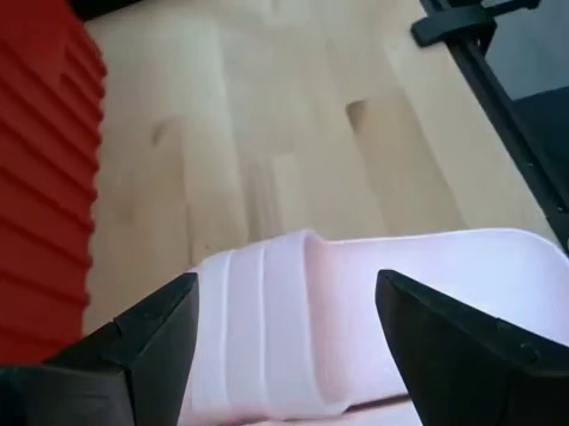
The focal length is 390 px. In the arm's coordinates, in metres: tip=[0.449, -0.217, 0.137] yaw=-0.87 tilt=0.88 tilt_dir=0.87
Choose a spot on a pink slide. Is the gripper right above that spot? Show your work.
Pink slide: pixel (294, 362)
Going straight down, the gripper lands at: (313, 347)
Gap right in the picture ~ -0.010 m
Gap up in the picture ~ -0.007 m
Picture right, in the arm's axes = (cos(yaw), sin(yaw)) = (cos(-0.87), sin(-0.87)) = (0.645, -0.764)
Picture up, in the arm's axes = (-sin(yaw), cos(yaw)) = (0.764, 0.645)
Move = gap right * picture right + gap up * picture up = -0.010 * (0.645, -0.764) + (-0.007) * (0.764, 0.645) = (-0.012, 0.003) m
Goal = tip + move = (0.449, -0.217) + (-0.012, 0.003) = (0.437, -0.214) m
Length of the move = sqrt((-0.012)**2 + 0.003**2) = 0.012 m
Lined up (within 0.02 m)? 0.012 < 0.02, so yes
